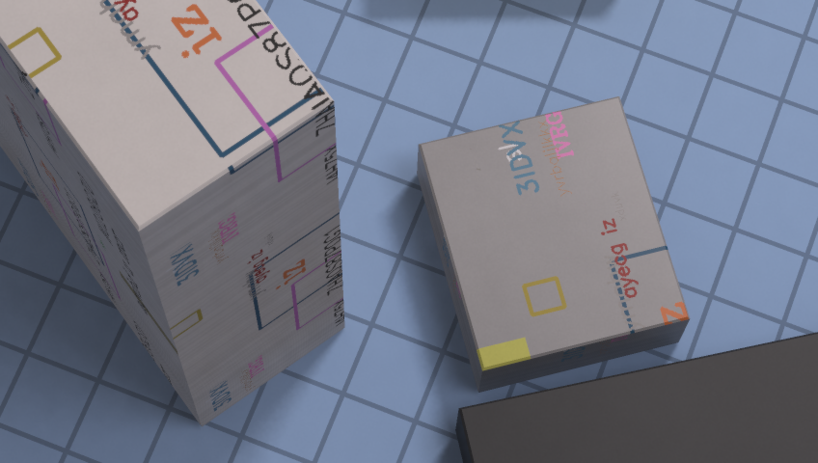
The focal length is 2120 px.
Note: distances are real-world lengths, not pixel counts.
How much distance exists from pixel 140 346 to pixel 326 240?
0.411 feet

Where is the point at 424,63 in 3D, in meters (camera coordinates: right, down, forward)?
(0.006, -0.062, 0.783)

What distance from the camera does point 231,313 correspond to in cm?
64.8

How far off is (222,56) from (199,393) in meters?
0.176

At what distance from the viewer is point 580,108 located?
0.745 m

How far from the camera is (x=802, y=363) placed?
0.714 meters

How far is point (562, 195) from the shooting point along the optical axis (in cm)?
73.5

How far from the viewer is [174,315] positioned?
615 millimetres

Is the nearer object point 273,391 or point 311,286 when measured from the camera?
point 311,286

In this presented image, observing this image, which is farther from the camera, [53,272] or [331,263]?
[53,272]

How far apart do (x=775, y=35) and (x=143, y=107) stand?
318 mm

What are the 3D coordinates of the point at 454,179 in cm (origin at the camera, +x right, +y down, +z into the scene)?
(1.6, -1.8, 73.6)

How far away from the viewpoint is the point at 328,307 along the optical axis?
71.3 centimetres

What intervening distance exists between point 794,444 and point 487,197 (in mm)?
133

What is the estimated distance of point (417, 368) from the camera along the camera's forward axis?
745 millimetres

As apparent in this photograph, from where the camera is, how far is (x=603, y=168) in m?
0.738

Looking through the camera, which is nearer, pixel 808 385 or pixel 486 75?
pixel 808 385
